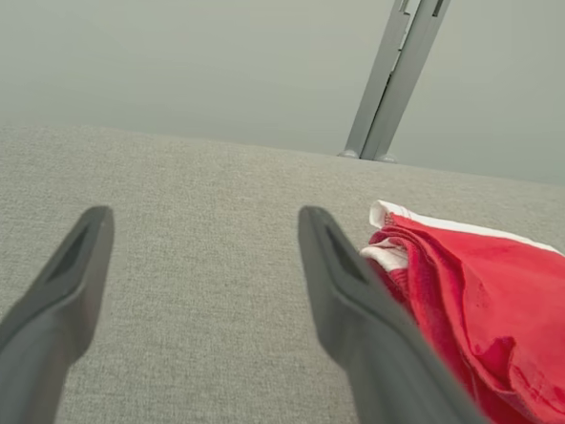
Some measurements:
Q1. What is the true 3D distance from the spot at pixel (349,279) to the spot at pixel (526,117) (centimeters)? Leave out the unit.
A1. 83.5

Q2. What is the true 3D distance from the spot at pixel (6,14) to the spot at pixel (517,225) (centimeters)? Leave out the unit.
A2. 67.7

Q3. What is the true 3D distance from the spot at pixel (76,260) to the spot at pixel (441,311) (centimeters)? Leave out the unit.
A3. 18.0

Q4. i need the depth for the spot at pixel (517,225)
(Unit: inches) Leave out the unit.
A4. 16.9

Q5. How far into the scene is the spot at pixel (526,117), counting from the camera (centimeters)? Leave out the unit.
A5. 81.8

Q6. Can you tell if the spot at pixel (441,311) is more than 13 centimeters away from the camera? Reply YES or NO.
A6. YES

